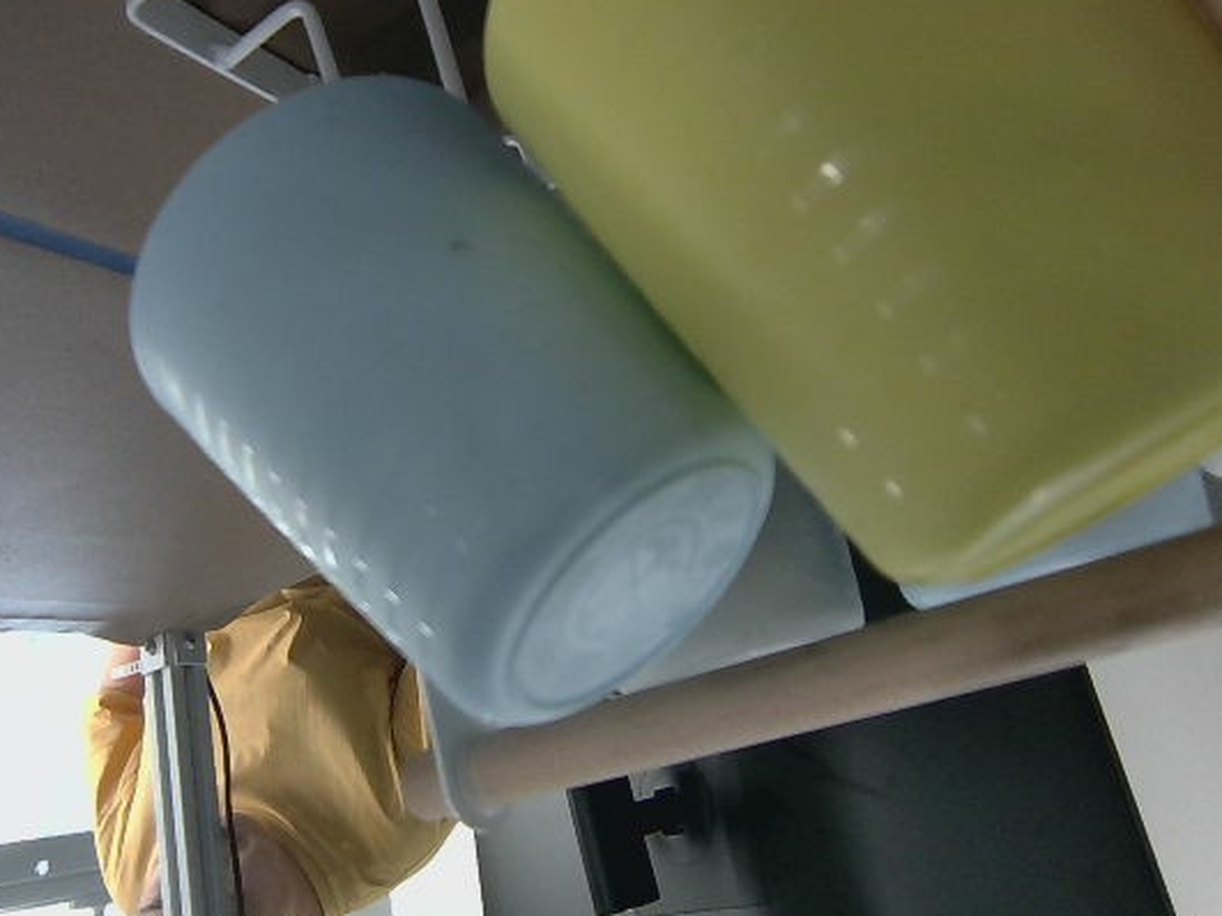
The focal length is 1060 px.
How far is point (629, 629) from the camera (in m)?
0.149
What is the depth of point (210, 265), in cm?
15.5
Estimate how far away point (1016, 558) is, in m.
0.108
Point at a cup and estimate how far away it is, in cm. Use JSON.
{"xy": [376, 321], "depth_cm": 14.0}
